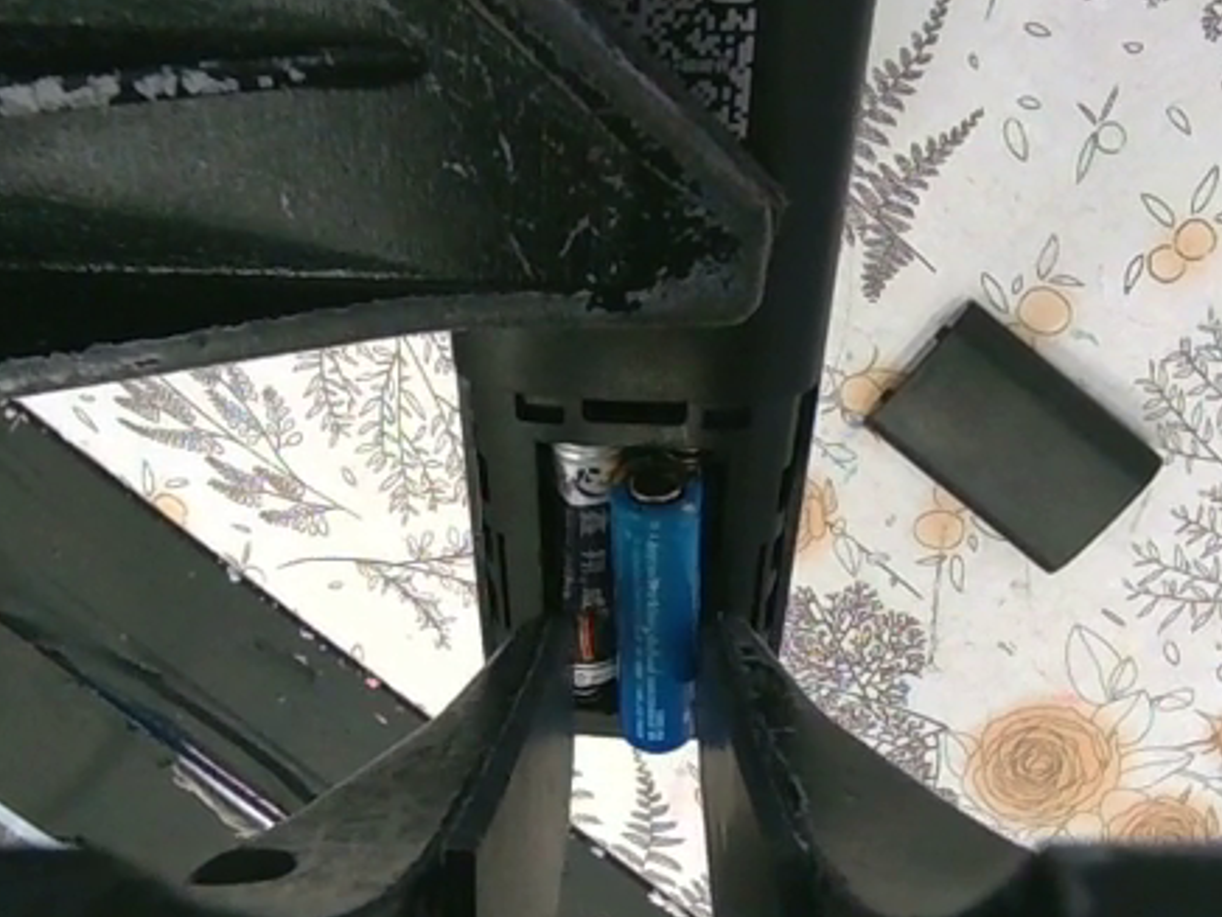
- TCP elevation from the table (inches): 6.4
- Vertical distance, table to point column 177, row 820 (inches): 0.0
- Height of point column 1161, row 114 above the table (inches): 0.0
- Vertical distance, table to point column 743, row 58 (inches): 7.3
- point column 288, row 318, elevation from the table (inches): 7.7
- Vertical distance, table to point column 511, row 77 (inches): 7.7
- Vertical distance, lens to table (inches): 11.6
